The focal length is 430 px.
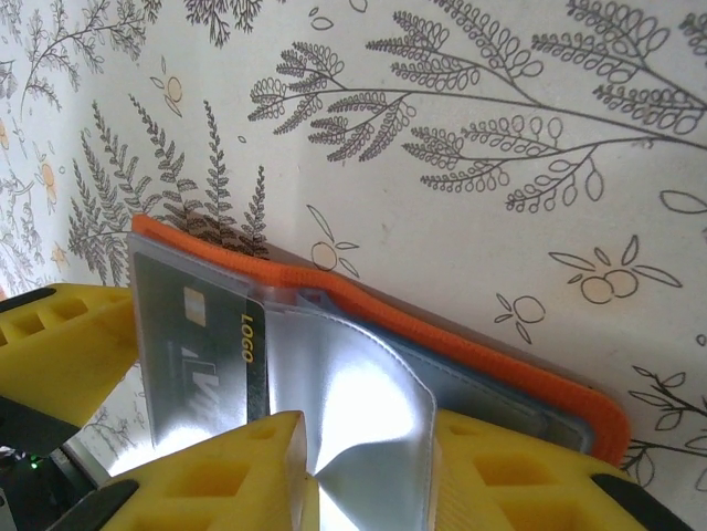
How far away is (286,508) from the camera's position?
7.4 centimetres

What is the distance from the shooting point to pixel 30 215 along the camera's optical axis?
244 mm

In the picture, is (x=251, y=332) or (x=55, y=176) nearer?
(x=251, y=332)

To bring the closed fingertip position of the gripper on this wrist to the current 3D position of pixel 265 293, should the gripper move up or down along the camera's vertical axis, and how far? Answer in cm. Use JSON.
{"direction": "up", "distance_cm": 2.8}

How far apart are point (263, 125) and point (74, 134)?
4.73 inches

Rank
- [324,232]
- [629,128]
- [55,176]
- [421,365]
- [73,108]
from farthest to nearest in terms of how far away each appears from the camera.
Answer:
[55,176] > [73,108] > [324,232] > [421,365] > [629,128]

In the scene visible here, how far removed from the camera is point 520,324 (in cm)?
8.5

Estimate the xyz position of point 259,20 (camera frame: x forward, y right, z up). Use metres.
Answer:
(0.106, -0.024, 0.060)

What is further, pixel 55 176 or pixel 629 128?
pixel 55 176

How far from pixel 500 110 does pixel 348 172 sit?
3.7cm

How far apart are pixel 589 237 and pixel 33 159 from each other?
10.09 inches

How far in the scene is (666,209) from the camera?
0.066 metres

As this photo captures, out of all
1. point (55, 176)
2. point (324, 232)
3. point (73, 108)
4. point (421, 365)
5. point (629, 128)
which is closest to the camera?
point (629, 128)

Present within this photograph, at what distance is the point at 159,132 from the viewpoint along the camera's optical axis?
0.144 metres

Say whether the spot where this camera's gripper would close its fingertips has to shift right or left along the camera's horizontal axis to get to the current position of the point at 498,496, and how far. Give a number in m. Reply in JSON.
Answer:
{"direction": "right", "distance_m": 0.018}

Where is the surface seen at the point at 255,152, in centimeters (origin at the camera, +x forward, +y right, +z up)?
(11.8, -2.8, 3.1)

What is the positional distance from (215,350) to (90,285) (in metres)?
0.071

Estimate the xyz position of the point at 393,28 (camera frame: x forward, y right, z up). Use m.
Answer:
(0.085, 0.007, 0.047)

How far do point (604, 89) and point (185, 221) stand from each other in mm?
128

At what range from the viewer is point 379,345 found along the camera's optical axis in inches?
3.67

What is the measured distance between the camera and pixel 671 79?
62mm

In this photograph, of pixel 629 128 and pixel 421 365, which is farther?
pixel 421 365

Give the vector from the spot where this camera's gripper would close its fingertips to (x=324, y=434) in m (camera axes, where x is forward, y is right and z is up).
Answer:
(0.016, -0.009, -0.007)

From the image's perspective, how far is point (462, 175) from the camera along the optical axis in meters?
0.085

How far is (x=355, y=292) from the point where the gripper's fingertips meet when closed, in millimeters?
32

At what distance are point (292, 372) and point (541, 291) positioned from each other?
0.205 feet

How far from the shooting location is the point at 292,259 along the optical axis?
120 mm
